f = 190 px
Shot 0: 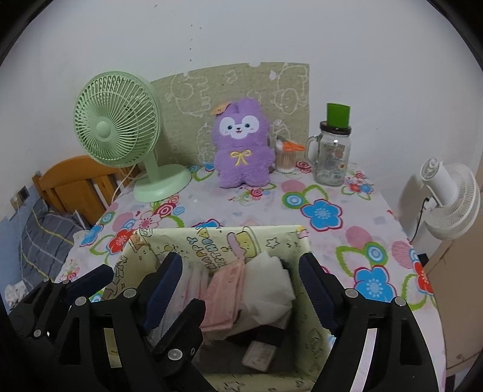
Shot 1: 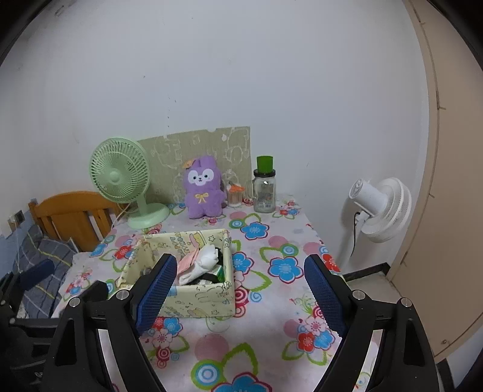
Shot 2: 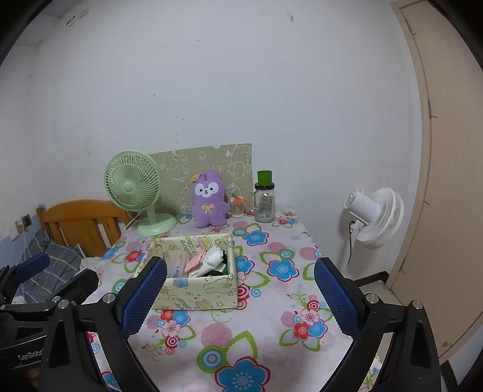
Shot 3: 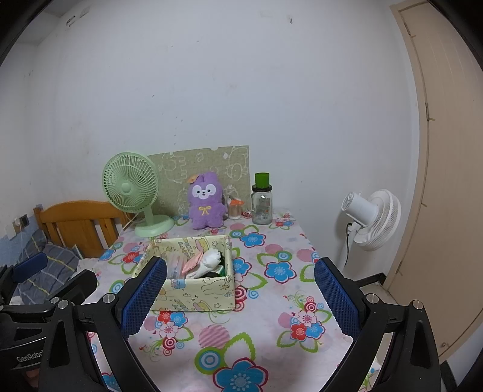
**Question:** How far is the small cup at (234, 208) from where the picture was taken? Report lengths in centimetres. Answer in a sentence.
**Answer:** From where the picture was taken, the small cup at (234, 208) is about 72.2 cm away.

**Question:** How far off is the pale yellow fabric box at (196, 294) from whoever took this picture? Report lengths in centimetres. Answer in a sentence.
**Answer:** The z-distance from the camera to the pale yellow fabric box at (196, 294) is 30.5 cm.

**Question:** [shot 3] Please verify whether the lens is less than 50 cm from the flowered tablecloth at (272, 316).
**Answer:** Yes.

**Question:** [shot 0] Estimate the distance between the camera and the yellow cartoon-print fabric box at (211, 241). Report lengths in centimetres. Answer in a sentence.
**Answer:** As far as I can tell, the yellow cartoon-print fabric box at (211, 241) is 19.1 cm from the camera.

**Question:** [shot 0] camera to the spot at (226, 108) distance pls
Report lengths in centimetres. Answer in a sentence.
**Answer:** The z-distance from the camera to the spot at (226, 108) is 40.8 cm.

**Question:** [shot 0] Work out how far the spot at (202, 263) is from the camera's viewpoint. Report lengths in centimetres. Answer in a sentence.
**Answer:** Along the camera's viewing axis, the spot at (202, 263) is 21.0 cm out.

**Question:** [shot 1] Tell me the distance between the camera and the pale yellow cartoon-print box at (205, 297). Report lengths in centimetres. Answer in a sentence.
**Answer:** From the lens, the pale yellow cartoon-print box at (205, 297) is about 25.5 cm away.

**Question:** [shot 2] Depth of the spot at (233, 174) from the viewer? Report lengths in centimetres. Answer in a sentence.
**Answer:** In camera coordinates, the spot at (233, 174) has a depth of 76.2 cm.

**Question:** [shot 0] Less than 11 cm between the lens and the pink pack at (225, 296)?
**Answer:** No.

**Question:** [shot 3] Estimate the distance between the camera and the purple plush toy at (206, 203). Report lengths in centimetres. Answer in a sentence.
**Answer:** In camera coordinates, the purple plush toy at (206, 203) has a depth of 67.0 cm.

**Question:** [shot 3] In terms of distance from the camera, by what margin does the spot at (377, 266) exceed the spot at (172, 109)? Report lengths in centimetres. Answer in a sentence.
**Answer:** Relative to the spot at (172, 109), the spot at (377, 266) is further back by 40.6 cm.

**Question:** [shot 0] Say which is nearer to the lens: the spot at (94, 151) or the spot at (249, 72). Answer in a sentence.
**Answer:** Of the two, the spot at (94, 151) and the spot at (249, 72), the one nearest the camera is the spot at (94, 151).

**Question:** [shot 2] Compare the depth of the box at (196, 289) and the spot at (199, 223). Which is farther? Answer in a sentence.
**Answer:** Of the box at (196, 289) and the spot at (199, 223), the more distant from the viewpoint is the spot at (199, 223).

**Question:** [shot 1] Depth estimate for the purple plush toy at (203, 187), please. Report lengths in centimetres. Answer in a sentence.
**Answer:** Looking through the camera, the purple plush toy at (203, 187) is about 60.7 cm away.

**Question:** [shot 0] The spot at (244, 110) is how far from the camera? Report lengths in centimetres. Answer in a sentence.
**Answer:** Measured from the camera, the spot at (244, 110) is 40.2 cm away.

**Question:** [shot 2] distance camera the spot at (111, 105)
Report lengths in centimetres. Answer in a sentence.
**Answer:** The estimated depth of the spot at (111, 105) from the camera is 60.2 cm.

